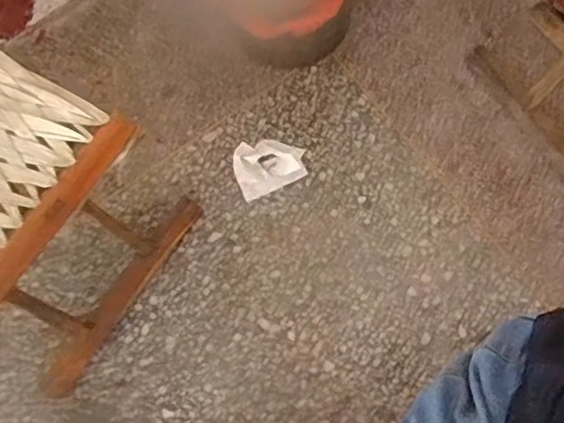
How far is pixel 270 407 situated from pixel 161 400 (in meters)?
0.147

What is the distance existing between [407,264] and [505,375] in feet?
1.468

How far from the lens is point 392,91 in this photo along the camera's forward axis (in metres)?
0.927

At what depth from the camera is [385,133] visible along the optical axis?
2.977 feet

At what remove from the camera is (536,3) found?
36.10 inches

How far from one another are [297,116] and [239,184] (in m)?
0.140

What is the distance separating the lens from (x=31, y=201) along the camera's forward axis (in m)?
0.600

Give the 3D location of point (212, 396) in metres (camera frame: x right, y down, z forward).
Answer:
(-0.092, 0.249, 0.833)

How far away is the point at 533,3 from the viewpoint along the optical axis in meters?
0.920

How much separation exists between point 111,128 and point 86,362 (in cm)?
38.2

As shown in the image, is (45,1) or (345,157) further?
(45,1)

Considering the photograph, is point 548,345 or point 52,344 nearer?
point 548,345

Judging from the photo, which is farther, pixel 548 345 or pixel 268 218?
pixel 268 218

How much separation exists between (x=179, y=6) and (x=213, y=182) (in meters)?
0.292

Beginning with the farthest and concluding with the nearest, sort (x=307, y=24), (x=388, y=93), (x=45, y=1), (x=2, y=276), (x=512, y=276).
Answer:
(x=45, y=1) → (x=388, y=93) → (x=512, y=276) → (x=307, y=24) → (x=2, y=276)

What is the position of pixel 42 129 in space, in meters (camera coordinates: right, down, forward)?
(-0.232, -0.080, 0.623)

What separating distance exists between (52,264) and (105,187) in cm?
13.1

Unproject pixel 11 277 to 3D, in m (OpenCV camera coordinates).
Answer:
(-0.243, 0.060, 0.581)

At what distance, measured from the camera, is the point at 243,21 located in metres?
0.771

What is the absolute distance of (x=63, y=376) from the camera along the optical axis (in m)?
0.854

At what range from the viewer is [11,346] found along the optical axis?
0.870 metres

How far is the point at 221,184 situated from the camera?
2.980 ft

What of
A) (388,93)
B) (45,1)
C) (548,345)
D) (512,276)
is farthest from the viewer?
(45,1)
